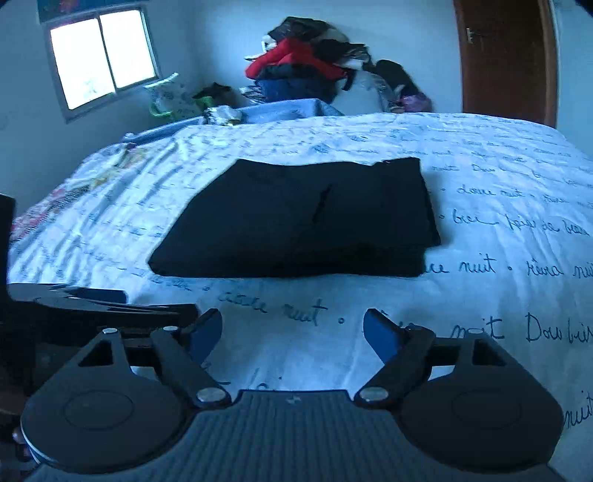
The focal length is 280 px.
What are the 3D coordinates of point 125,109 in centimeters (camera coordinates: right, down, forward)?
(-152.2, -124.3, 189.5)

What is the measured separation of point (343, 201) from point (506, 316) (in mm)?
177

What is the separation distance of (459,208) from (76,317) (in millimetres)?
337

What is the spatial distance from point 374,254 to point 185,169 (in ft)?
1.58

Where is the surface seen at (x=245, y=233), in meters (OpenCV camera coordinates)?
(-0.047, -0.015, 0.256)

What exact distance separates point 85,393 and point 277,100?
1.92m

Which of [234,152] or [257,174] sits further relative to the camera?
[234,152]

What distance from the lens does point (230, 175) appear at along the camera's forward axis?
1.202 feet

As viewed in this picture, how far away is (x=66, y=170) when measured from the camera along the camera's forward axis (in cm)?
154.4

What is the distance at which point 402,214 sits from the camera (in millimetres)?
227

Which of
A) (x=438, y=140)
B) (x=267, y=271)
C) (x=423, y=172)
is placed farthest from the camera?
(x=438, y=140)

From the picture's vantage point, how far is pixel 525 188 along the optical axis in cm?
25.9

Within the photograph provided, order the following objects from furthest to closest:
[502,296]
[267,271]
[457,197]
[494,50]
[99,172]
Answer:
[494,50], [99,172], [457,197], [267,271], [502,296]

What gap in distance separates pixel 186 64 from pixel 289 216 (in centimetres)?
310.1

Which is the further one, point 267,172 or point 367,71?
point 367,71

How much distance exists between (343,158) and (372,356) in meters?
0.34

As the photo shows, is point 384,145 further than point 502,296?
Yes

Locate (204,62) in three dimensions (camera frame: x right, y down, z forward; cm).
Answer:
(-101.2, -205.1, 242.1)

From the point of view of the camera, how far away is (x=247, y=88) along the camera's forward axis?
1766 mm

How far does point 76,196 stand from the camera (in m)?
0.82

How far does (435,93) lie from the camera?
1854mm

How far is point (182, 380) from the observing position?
0.06m

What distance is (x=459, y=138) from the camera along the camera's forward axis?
424 millimetres
